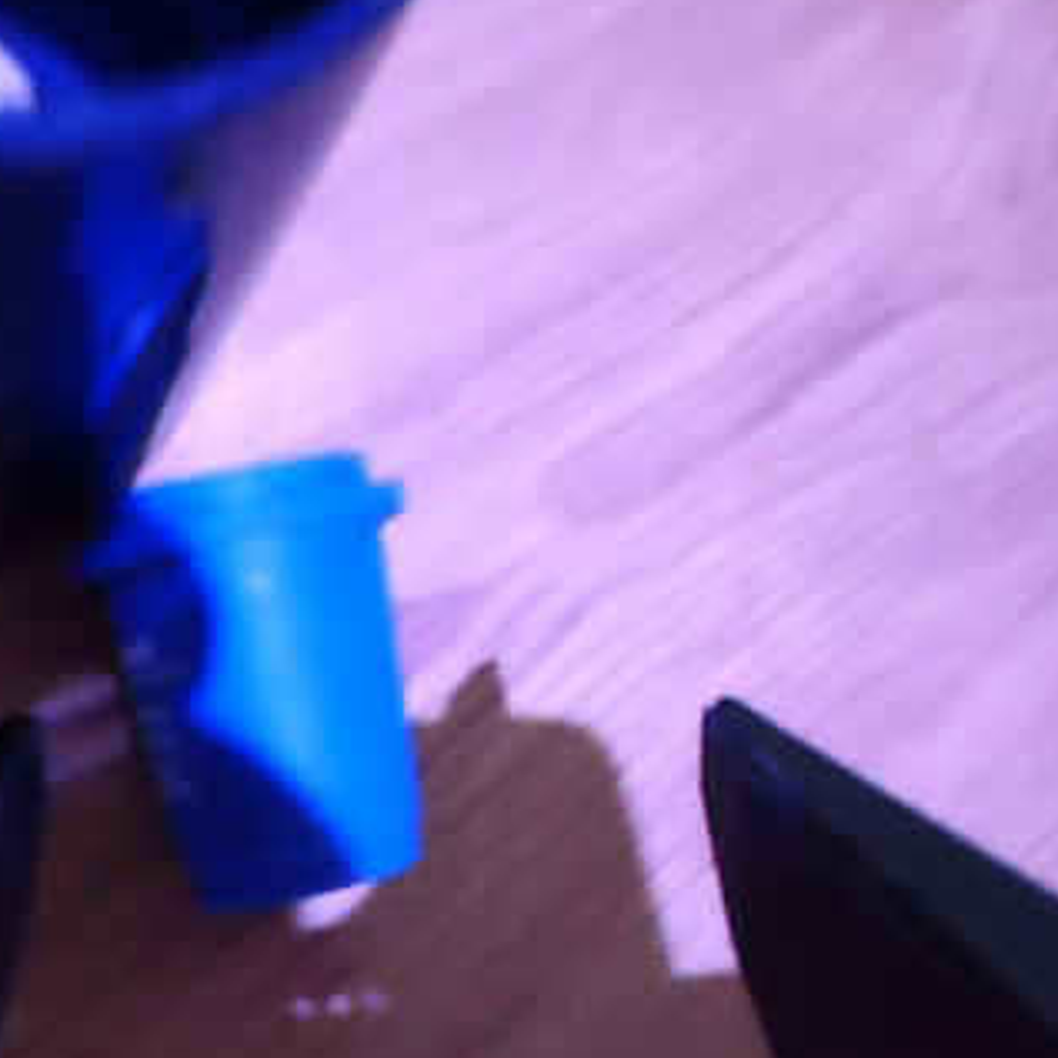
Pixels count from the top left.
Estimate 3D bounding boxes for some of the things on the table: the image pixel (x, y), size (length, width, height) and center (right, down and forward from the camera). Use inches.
1. blue plastic cup: [251, 612]; [1.6, 1.1, 1.4]; [-1.1, 0.7, 6.1] in

